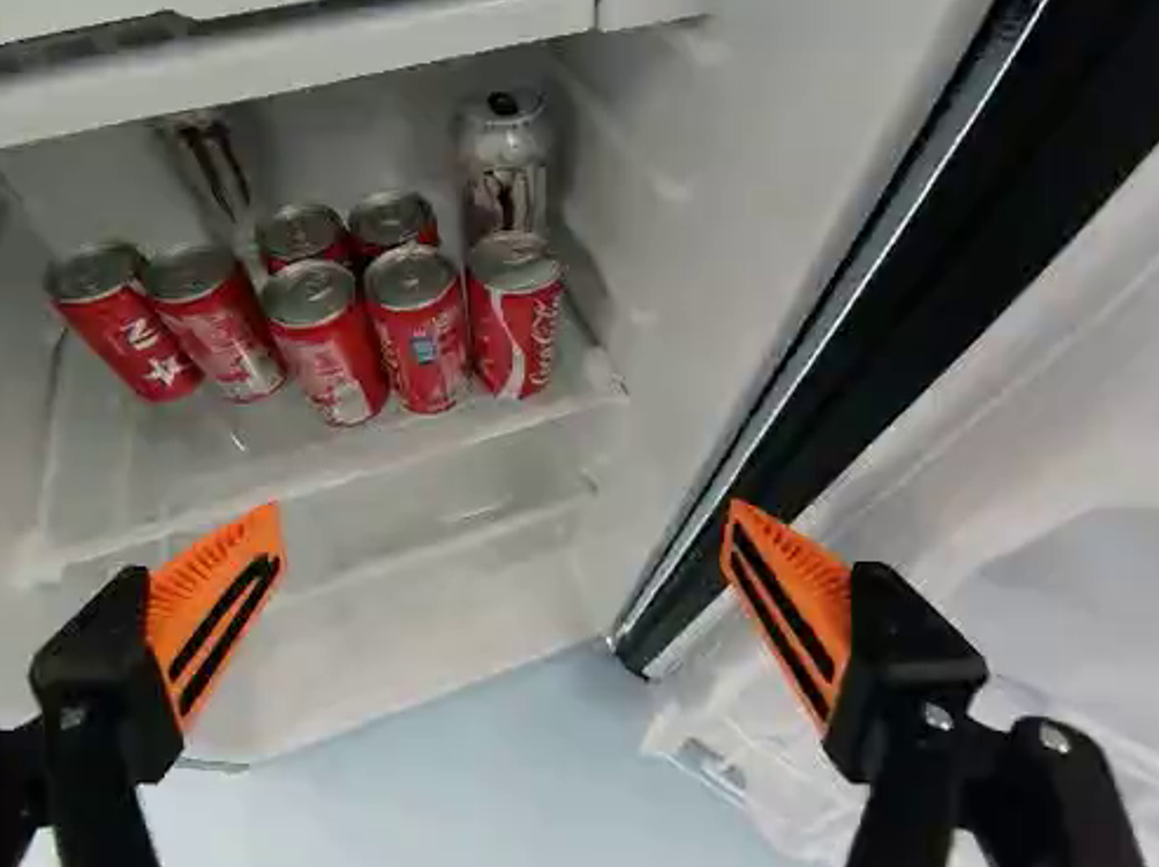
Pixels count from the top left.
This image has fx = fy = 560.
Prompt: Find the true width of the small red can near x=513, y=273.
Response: 5.2cm

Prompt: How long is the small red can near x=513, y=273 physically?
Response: 10.9cm

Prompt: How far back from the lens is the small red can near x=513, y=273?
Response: 32.2cm

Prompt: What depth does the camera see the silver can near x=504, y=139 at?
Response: 32.8cm

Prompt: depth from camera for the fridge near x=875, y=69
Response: 15.6cm

